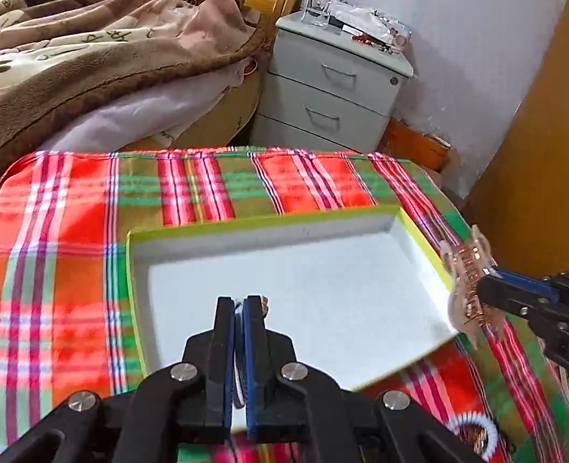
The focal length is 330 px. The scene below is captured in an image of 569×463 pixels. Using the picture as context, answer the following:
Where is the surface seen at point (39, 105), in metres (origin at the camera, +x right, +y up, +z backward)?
(-0.336, 0.177, -0.341)

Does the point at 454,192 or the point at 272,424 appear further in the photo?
the point at 454,192

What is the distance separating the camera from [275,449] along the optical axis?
0.178 metres

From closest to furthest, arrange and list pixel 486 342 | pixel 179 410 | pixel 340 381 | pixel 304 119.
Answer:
pixel 179 410
pixel 340 381
pixel 486 342
pixel 304 119

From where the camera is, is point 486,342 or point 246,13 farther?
point 246,13

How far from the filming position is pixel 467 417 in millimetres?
229

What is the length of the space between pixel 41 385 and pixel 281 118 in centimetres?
93.4

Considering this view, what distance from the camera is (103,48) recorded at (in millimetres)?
440

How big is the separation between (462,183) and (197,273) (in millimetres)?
1499

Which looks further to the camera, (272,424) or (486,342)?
(486,342)

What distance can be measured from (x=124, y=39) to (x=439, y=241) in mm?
859

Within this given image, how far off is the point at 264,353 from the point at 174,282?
170 millimetres

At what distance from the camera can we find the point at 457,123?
1239 mm

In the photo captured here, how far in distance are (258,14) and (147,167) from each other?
0.783m

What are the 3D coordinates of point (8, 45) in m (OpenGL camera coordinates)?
(-0.699, 0.491, -0.522)

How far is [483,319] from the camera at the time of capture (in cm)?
20.4

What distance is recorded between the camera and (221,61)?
60.4 centimetres

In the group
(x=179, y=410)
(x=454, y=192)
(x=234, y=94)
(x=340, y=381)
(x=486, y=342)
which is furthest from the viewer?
(x=454, y=192)

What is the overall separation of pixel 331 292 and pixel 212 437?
0.222m

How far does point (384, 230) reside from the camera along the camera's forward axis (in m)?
0.360

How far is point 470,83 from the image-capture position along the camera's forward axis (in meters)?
1.123

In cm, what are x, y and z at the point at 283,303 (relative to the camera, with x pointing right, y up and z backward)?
(0.0, -5.7, -25.8)

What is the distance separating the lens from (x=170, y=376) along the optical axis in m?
0.073
